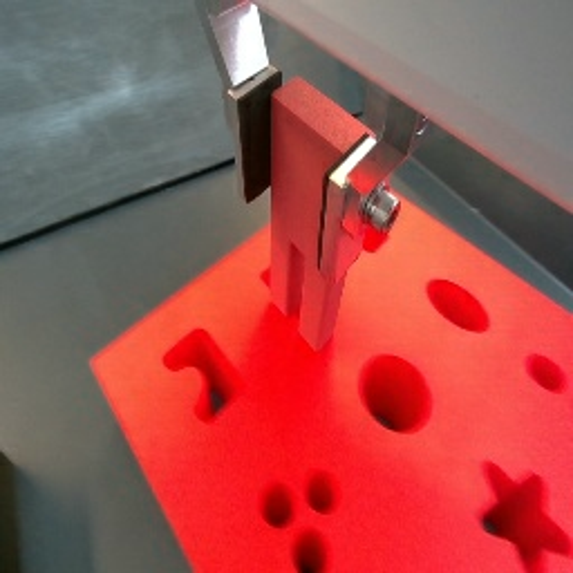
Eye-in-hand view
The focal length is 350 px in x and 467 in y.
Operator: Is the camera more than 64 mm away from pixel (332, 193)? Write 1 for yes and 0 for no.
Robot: 1
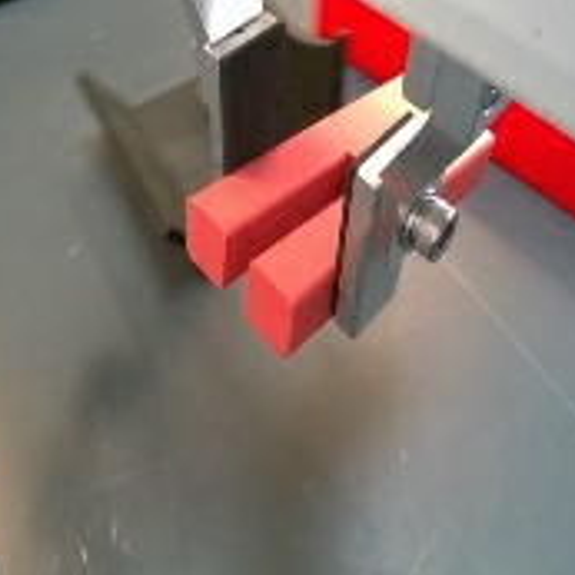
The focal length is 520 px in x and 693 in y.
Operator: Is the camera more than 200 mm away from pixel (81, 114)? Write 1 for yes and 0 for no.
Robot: 1
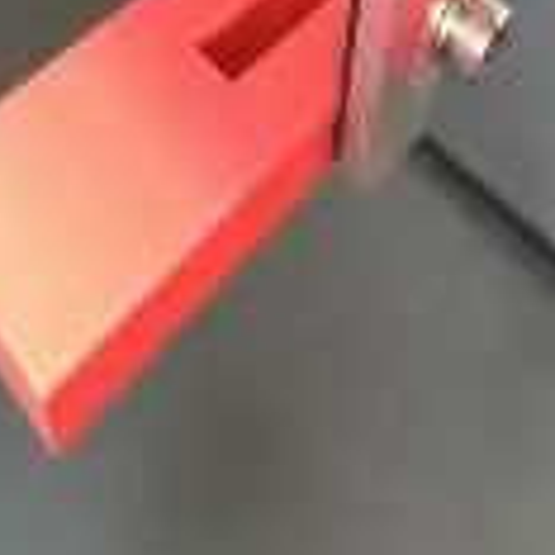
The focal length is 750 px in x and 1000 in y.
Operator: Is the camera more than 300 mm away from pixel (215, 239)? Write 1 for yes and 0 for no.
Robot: 0
